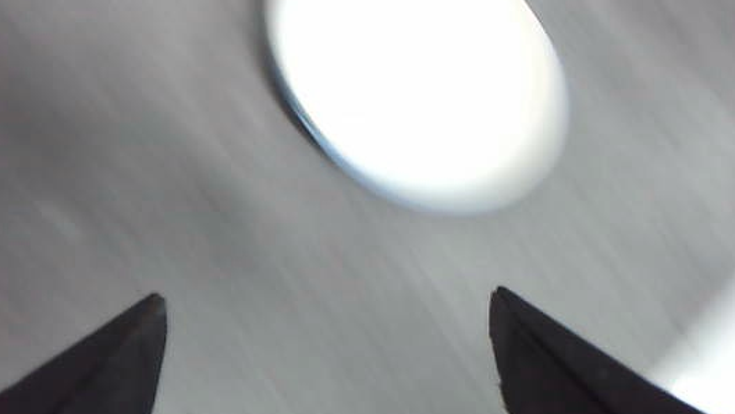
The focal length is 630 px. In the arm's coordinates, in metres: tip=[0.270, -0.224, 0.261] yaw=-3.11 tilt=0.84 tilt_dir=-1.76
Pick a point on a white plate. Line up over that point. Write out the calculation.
White plate: pixel (414, 60)
Spot straight below the gripper: (224, 408)
Gap right in the picture ≈ 0.113 m
Gap up in the picture ≈ 0.226 m
Picture right, in the arm's axes = (cos(yaw), sin(yaw)) = (cos(-3.11), sin(-3.11)) = (-1.000, -0.032)
Picture up, in the arm's axes = (-sin(yaw), cos(yaw)) = (0.032, -1.000)
Move = gap right × picture right + gap up × picture up = 0.113 × (-1.000, -0.032) + 0.226 × (0.032, -1.000) = (-0.106, -0.230) m
New position = tip + move = (0.270, -0.224) + (-0.106, -0.230) = (0.164, -0.454) m
Length of the move = √((-0.106)² + (-0.230)²) = 0.253 m
Lined up already (within 0.02 m)? 0.253 ≥ 0.02, so no
